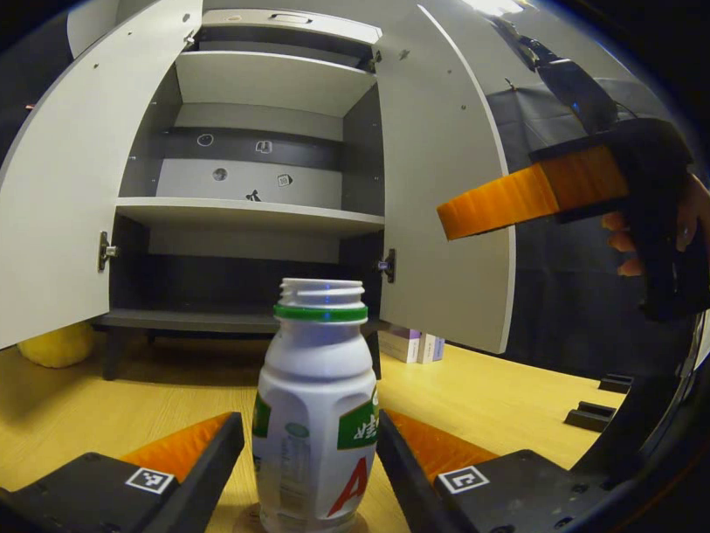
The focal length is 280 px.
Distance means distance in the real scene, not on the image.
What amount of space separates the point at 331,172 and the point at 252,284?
41.4cm

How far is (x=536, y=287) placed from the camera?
91.1cm

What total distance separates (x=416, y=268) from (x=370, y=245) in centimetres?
15.9

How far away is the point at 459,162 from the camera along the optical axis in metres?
0.329

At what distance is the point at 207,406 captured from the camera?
0.311 metres

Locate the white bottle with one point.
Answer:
(316,419)

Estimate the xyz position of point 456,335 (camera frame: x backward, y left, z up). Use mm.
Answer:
(-324, -130, -95)

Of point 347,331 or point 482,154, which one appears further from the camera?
point 482,154

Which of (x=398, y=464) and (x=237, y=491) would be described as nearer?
(x=398, y=464)

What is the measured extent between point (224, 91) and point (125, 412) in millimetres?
839

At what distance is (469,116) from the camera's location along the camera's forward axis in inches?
11.83

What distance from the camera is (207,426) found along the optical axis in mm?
103

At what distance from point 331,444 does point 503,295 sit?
249mm

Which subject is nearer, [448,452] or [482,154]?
[448,452]

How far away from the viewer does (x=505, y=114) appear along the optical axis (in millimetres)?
982

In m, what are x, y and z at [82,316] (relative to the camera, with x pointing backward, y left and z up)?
(-0.217, 0.334, -0.066)

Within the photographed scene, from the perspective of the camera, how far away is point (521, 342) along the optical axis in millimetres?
938

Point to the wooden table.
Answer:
(38,419)

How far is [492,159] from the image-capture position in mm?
279

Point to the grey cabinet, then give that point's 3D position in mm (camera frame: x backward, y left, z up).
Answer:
[252, 174], at (-662, 258, 280)
